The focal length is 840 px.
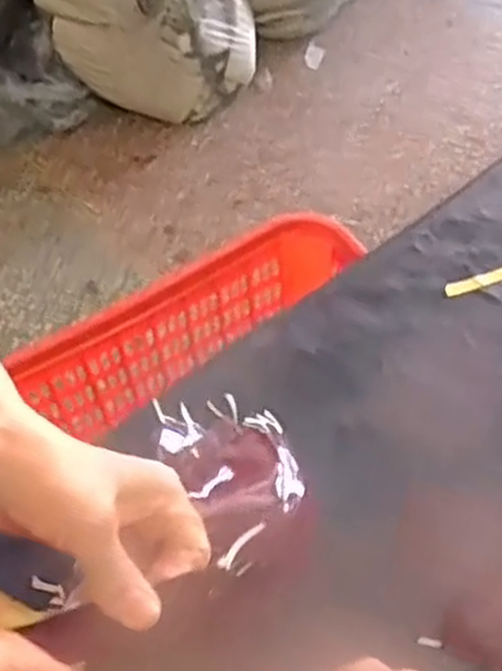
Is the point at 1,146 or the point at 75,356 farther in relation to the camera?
the point at 1,146

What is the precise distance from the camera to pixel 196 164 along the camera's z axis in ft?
5.574

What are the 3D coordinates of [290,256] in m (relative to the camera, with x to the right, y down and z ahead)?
(0.057, -0.112, 1.210)

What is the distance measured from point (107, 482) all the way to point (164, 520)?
0.037m

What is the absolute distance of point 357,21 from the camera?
191.0 cm

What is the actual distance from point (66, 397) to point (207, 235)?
1.664ft

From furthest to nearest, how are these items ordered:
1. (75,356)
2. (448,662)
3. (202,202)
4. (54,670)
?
(202,202), (75,356), (448,662), (54,670)

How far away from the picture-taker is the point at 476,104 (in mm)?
1843

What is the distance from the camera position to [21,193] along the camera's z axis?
1.679 metres

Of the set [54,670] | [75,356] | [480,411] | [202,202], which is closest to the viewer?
[54,670]

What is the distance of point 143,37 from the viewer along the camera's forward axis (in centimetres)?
163.1

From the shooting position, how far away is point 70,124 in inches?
69.02

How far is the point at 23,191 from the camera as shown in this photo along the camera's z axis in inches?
66.19

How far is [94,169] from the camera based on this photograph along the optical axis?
1.684 metres

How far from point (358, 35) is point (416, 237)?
4.327 ft

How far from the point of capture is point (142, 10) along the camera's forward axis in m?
1.597

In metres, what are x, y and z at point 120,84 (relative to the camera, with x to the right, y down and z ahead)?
(-0.253, -0.487, 1.689)

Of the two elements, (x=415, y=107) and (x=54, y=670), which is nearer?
(x=54, y=670)

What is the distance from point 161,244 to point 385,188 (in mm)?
507

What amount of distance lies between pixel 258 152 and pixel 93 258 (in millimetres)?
417

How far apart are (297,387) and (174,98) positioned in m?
1.195

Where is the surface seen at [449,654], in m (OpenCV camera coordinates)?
(0.120, 0.192, 0.487)

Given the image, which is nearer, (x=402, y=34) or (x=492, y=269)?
(x=492, y=269)
